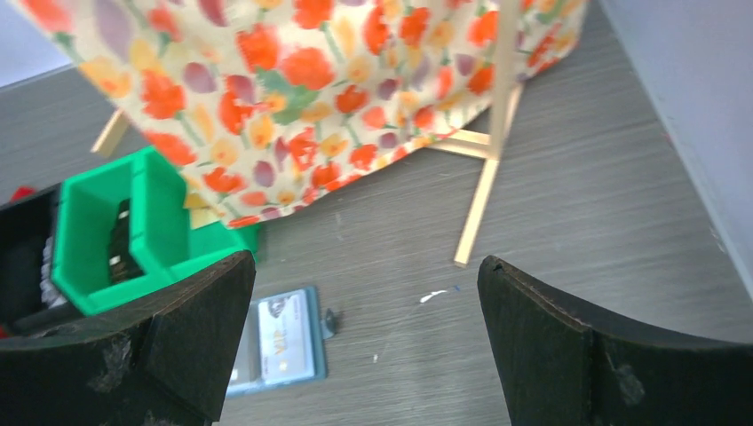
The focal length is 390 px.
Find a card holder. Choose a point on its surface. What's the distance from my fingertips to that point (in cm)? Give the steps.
Where the fingertips would meet: pixel (364, 264), depth: about 14.9 cm
Card holder: pixel (285, 341), depth: about 42.8 cm
Forward = object depth - fingertip depth = 42.8 - 14.9 = 27.9 cm
Right of the fingertips: about -9.4 cm
Down from the fingertips: about 12.0 cm
Distance = sqrt(forward^2 + right^2 + down^2) = sqrt(27.9^2 + (-9.4)^2 + 12.0^2) = 31.8 cm
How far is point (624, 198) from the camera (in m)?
0.405
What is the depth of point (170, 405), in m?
0.089
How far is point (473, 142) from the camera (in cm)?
43.0
